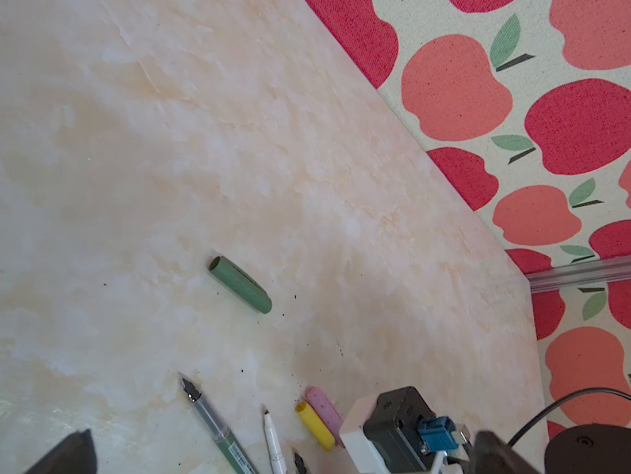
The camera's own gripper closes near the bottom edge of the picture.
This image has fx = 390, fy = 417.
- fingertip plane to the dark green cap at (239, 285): 18 centimeters
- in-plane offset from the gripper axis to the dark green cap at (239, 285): 3 centimeters to the left / 8 centimeters down
